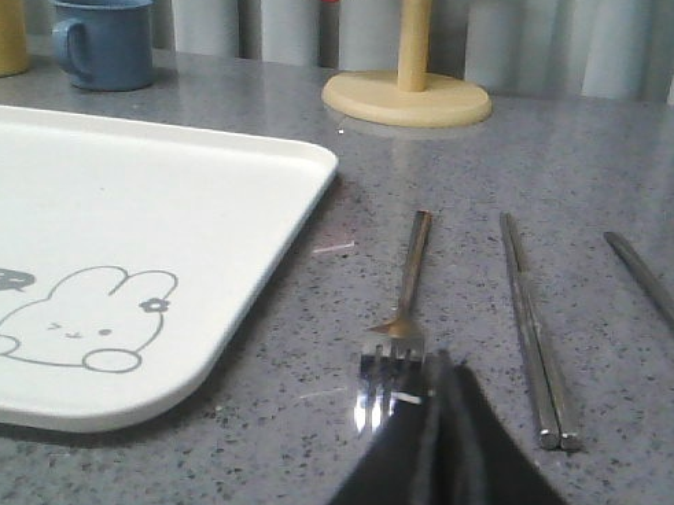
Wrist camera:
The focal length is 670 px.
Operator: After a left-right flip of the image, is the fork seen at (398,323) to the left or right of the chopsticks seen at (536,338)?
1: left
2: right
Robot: 2
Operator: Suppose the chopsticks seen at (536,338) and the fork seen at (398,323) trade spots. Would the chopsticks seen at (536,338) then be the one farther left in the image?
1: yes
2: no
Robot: 1
